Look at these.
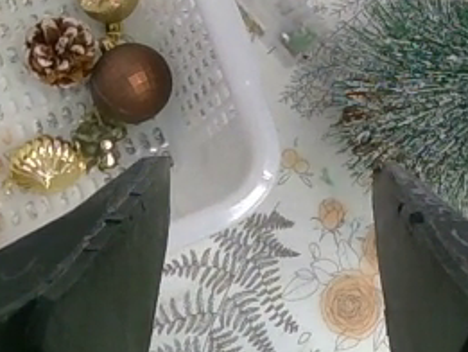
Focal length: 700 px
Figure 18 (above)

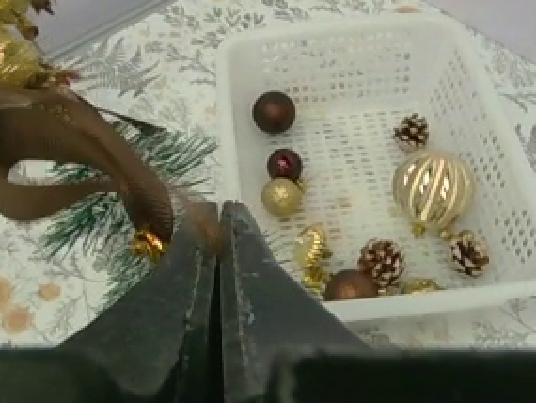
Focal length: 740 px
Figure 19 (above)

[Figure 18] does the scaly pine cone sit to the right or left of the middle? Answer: Left
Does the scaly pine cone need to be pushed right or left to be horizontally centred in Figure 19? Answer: Left
